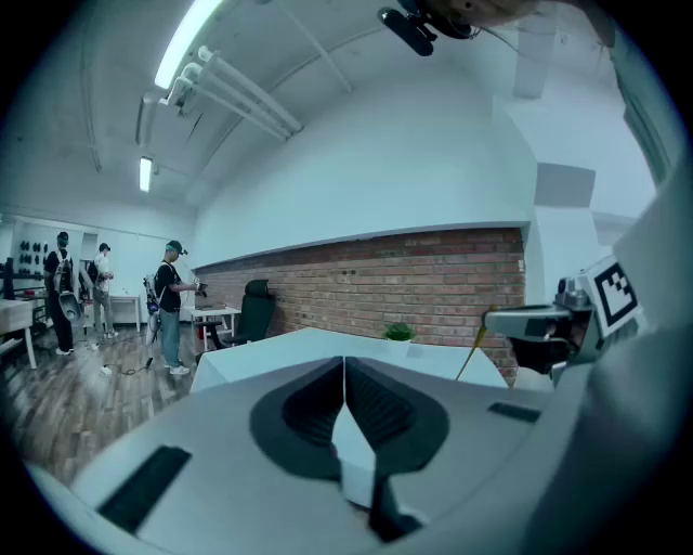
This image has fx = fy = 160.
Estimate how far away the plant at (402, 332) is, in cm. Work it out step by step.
Physical size ≈ 13.0 cm
Opposite edges: (386, 332), (414, 332)
Apparent size = 414 - 386 = 28 px
Distance = focal length · physical size / apparent size = 160 · 13.0 / 28 = 74.3 cm
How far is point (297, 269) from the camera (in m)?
1.412
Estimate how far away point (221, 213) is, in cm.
223.8
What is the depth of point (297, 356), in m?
0.732
